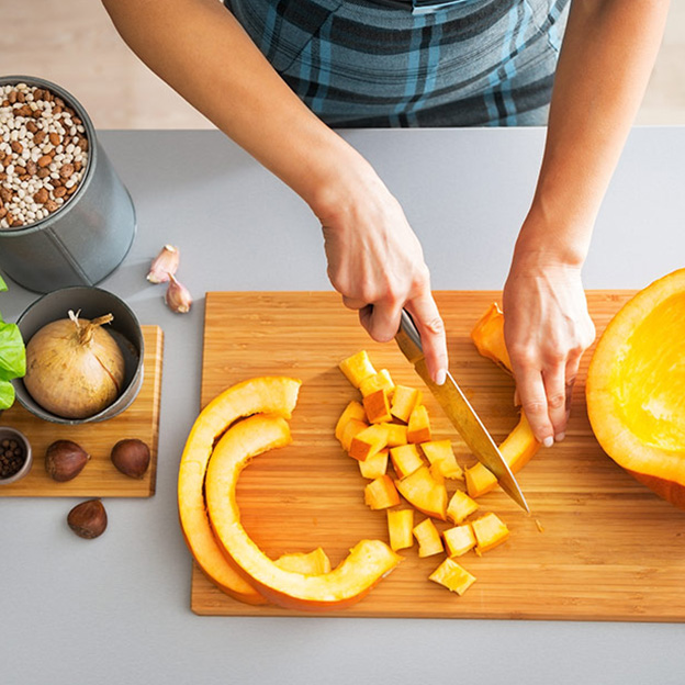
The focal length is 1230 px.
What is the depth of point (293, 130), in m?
1.052
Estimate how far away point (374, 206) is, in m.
1.051
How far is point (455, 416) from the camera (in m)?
1.152
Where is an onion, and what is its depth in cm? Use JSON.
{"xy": [74, 367], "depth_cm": 109.8}
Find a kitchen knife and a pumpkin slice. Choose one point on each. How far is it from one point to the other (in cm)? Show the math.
Kitchen knife: at (459, 413), depth ≈ 114.5 cm
Pumpkin slice: at (198, 464), depth ≈ 114.2 cm
Offset in the image plane ≈ 24.8 cm
Depth offset = 114.5 - 114.2 = 0.3 cm
Straight-line distance = sqrt(offset in the image plane^2 + depth offset^2) = sqrt(24.8^2 + 0.3^2) = 24.8 cm
